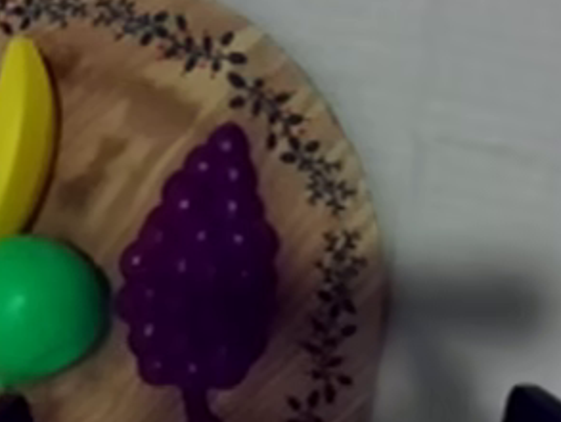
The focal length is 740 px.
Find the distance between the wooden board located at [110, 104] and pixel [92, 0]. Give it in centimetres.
approx 5.3 centimeters
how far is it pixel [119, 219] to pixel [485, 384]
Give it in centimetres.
About 19.8 centimeters.
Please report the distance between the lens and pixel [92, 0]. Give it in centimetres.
35.0 centimeters from the camera.
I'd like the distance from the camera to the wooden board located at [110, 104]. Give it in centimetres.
I'd say 35.8 centimeters.
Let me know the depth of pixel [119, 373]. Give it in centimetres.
It's about 36.7 centimeters away.
